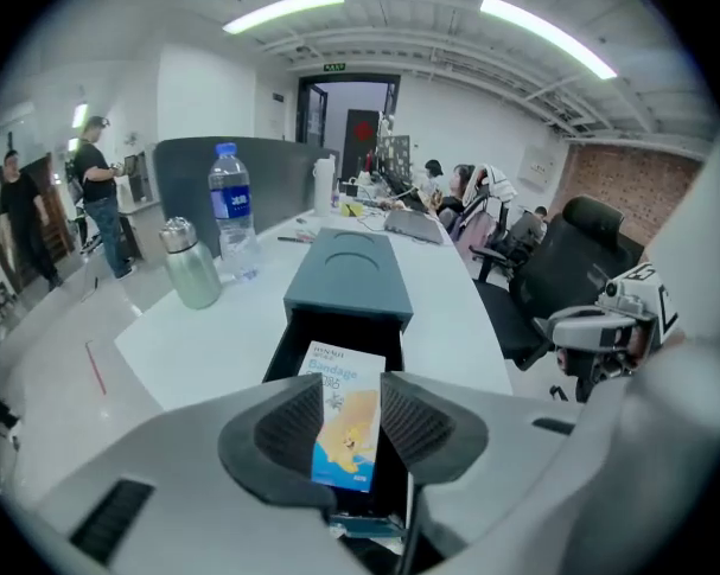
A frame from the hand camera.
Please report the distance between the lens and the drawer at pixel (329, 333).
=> 21.6cm
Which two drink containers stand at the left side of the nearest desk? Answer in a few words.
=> a green flask and a clear plastic water bottle
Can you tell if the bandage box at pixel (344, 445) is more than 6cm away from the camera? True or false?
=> true
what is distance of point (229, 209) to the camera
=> 22.1cm
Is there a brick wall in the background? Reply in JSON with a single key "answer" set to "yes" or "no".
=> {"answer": "yes"}
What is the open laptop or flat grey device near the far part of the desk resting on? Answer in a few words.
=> the white desk
